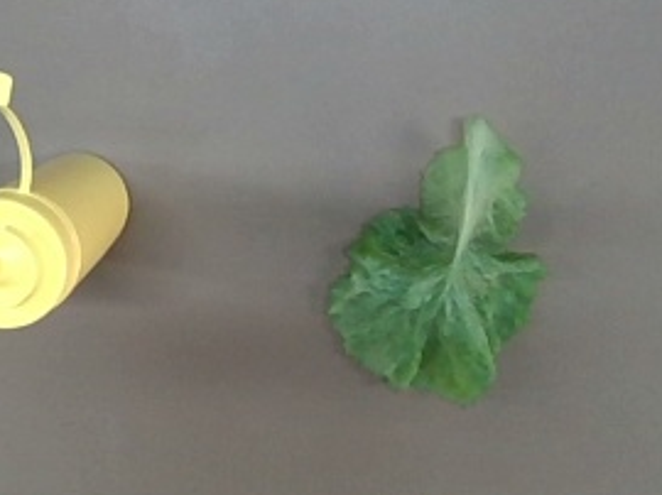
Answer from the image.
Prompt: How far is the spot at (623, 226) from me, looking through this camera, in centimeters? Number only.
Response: 59.2

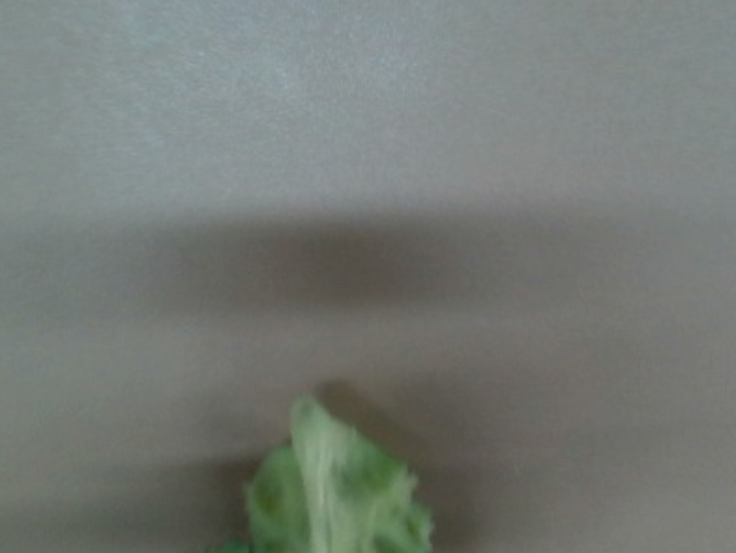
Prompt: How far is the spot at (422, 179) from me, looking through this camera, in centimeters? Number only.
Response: 22.9

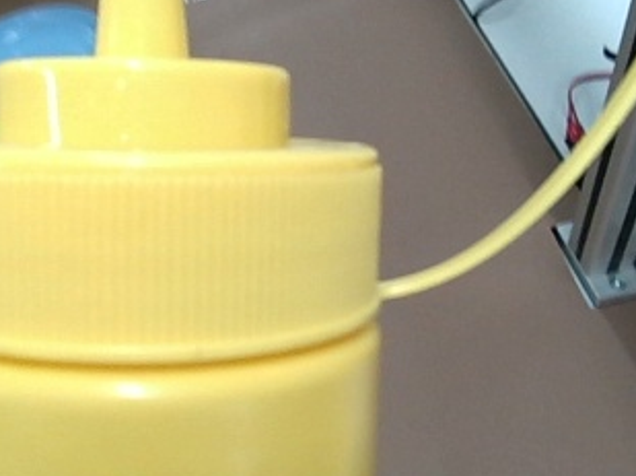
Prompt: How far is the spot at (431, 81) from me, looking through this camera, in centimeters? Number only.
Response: 84.3

